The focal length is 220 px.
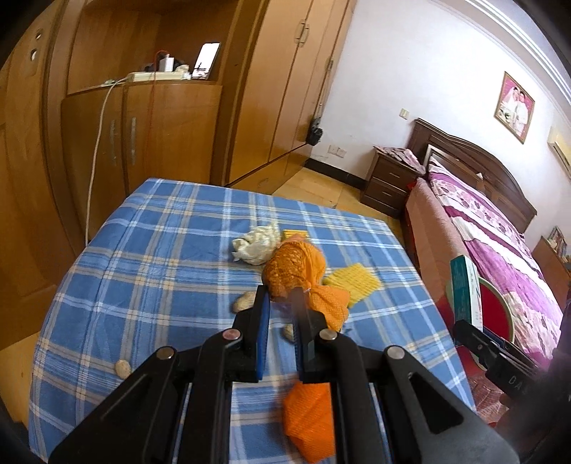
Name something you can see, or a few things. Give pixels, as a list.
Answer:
- orange mesh bag (296, 266)

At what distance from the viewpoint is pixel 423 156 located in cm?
174.3

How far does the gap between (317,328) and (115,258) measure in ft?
0.90

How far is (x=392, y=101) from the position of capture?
1.64 m

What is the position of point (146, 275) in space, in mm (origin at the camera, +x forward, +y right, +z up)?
(227, -167, -48)

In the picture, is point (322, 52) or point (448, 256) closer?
point (448, 256)

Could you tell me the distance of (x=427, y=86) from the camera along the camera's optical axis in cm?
140.5

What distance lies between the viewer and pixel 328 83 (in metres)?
1.60

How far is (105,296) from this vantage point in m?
0.18

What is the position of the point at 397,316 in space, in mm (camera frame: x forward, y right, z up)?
(275, 168, -119)

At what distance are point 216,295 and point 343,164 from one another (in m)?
2.22

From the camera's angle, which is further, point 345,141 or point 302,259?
point 345,141

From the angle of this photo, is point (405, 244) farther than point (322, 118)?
No

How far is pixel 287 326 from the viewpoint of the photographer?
0.724 ft

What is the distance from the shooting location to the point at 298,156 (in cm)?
180.4

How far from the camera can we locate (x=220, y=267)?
0.27m

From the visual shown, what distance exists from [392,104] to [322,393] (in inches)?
91.02

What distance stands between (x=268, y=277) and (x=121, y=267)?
0.729ft
